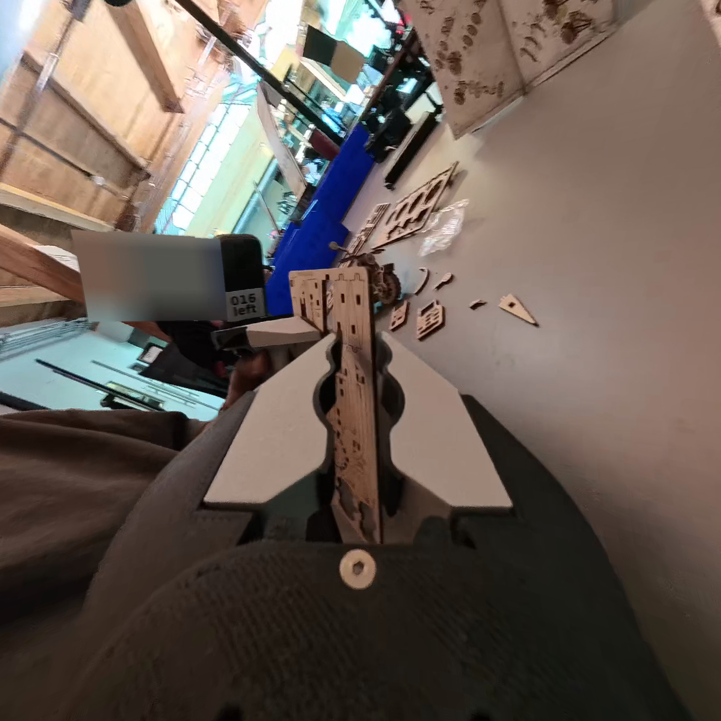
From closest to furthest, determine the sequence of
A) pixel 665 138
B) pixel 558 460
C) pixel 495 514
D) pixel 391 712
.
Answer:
pixel 391 712 → pixel 495 514 → pixel 558 460 → pixel 665 138

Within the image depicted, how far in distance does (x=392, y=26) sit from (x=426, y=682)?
2.699 m

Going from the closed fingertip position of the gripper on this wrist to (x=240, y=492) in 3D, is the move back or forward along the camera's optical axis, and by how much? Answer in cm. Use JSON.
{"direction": "back", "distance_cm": 8.7}

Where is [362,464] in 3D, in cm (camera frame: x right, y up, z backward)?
(0.1, -5.6, -16.2)

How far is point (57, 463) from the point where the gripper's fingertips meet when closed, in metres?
0.316

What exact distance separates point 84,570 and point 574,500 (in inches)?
12.12

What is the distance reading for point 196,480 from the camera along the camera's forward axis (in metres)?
0.068

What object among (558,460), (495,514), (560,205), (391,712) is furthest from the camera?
(560,205)

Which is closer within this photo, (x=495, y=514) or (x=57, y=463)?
(x=495, y=514)

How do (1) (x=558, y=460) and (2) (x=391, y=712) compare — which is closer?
(2) (x=391, y=712)

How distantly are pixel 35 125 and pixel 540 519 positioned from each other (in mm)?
5071

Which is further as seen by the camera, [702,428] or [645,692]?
[702,428]

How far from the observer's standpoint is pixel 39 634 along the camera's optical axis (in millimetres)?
180

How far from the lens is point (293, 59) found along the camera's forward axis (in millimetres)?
4620

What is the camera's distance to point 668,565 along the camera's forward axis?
88 millimetres

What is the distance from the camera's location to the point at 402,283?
13.46 inches

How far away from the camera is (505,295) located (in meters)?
0.196

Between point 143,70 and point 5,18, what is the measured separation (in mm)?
3281

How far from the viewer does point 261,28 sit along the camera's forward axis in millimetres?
4620

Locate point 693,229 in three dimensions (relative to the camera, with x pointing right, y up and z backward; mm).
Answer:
(136, 53, -123)

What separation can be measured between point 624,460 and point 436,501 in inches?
3.48

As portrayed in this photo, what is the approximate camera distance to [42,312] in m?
4.374

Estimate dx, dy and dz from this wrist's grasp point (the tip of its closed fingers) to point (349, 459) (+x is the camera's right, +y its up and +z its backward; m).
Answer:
(-0.006, -0.071, -0.020)

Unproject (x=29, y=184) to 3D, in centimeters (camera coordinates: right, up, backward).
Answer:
(-361.3, 192.4, -330.1)

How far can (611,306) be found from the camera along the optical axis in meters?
0.137

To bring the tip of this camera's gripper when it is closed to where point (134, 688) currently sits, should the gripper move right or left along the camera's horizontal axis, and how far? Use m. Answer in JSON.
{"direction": "left", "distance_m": 0.029}

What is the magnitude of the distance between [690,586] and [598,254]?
0.139 meters
